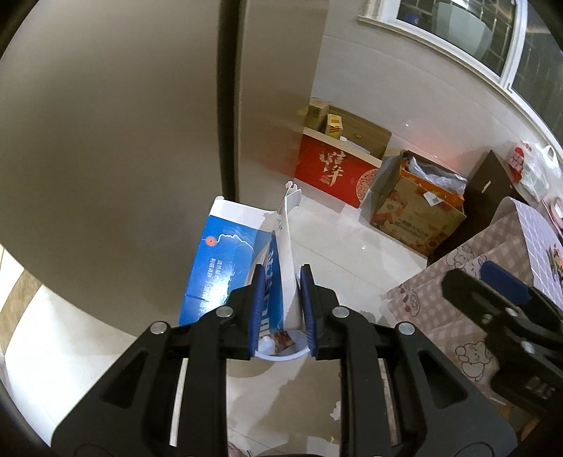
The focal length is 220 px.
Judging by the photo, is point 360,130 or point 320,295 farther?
point 360,130

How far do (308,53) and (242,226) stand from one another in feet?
2.064

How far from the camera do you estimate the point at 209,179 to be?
44.1 centimetres

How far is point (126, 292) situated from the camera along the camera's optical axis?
33.5cm

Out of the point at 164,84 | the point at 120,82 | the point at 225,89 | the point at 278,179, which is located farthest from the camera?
the point at 278,179

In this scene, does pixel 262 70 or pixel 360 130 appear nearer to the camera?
pixel 262 70

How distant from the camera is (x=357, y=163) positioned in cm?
98.3

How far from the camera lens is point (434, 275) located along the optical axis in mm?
429

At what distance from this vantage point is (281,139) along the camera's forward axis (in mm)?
688

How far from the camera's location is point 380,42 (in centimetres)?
69.8

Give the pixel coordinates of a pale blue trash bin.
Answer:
[282, 355]

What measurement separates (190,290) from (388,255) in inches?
41.10

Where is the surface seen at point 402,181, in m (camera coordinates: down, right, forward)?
(-0.160, 0.522, 0.850)

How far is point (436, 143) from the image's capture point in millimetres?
878

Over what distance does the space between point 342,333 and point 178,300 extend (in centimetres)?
62.2

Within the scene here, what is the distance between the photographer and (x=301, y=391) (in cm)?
55.9

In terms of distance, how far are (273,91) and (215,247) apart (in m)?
0.470

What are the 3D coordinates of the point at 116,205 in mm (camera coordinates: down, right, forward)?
(-17, -244, 251)
